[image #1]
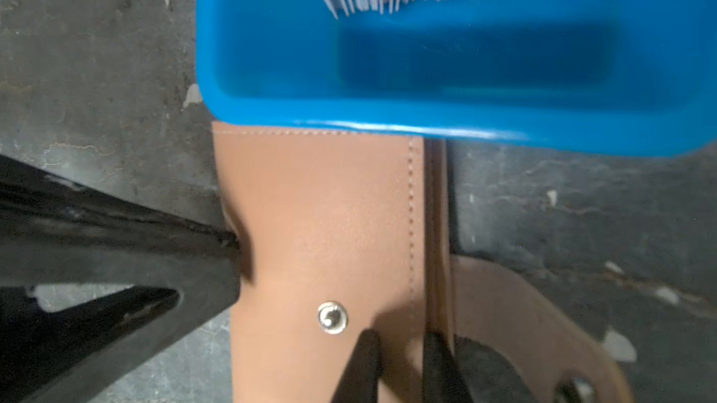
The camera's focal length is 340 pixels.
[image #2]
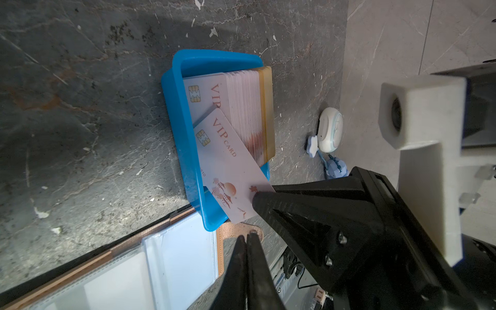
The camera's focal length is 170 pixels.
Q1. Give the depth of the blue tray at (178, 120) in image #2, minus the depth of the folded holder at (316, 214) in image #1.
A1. 2.3cm

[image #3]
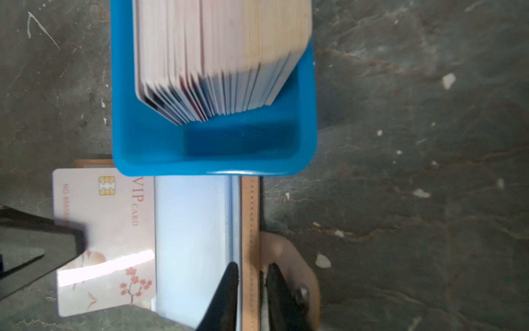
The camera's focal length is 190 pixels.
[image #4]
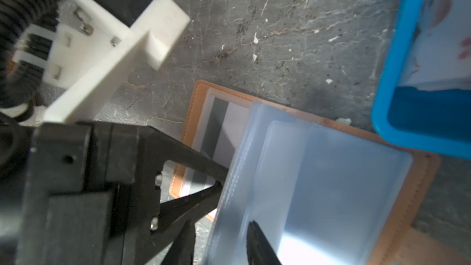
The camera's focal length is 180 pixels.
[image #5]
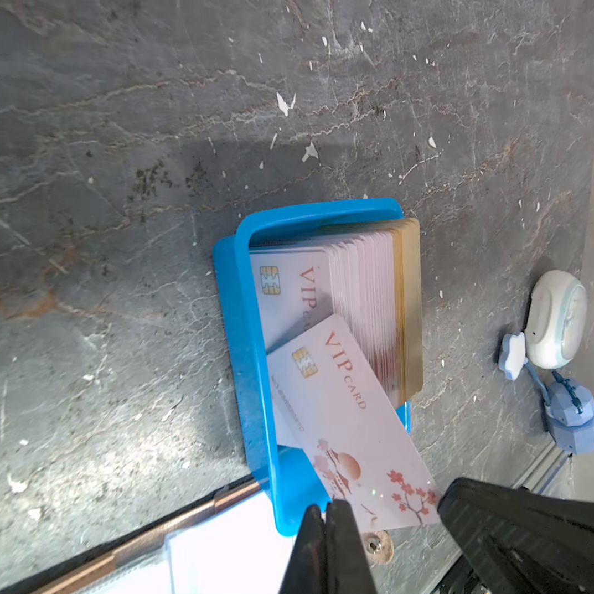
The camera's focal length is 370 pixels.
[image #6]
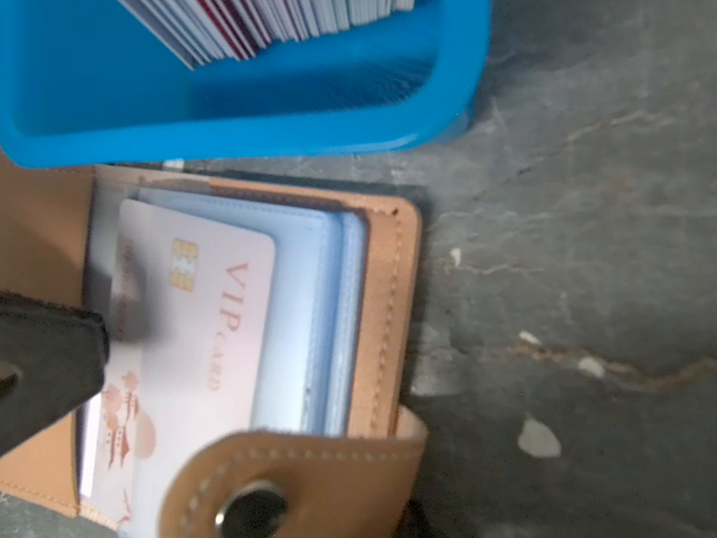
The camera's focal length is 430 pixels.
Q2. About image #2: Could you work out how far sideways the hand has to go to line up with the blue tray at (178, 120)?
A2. 4.9cm to the left

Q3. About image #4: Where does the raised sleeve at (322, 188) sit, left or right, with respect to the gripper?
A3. Right

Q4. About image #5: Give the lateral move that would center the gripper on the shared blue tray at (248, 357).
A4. 3.1cm to the left

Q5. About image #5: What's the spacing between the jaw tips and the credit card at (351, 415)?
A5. Approximately 5.4cm

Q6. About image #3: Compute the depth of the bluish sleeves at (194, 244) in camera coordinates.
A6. Approximately 12.4cm

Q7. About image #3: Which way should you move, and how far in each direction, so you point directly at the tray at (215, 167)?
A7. 1.7cm to the left; 5.3cm up

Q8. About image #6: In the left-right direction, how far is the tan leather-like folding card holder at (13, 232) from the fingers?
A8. 11.3cm to the left

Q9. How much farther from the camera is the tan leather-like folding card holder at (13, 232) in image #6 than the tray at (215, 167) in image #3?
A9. 5.7cm

